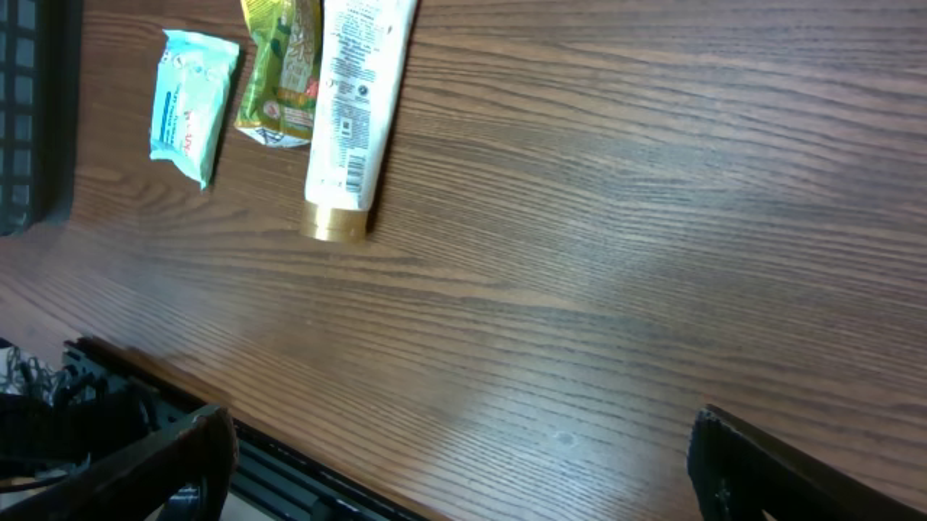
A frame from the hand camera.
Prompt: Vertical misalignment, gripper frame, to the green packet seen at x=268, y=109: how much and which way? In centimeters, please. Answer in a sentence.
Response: In the tool frame, the up-or-down offset from the tool line to the green packet seen at x=268, y=109 is 2.8 centimeters up.

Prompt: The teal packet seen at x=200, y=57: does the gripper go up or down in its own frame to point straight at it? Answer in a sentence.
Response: For pointing at the teal packet seen at x=200, y=57, the required vertical shift in the gripper's own frame is up.

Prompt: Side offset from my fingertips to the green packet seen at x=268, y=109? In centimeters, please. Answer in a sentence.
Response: The lateral offset of the green packet seen at x=268, y=109 from the gripper fingertips is 14.4 centimeters to the left.

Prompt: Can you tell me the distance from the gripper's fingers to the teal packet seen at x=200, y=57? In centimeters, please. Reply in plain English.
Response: Distance from the fingertips to the teal packet seen at x=200, y=57: 44.2 centimeters.

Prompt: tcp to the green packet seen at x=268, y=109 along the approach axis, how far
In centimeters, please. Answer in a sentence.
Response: The approach depth from the fingertips to the green packet seen at x=268, y=109 is about 29.0 centimeters.

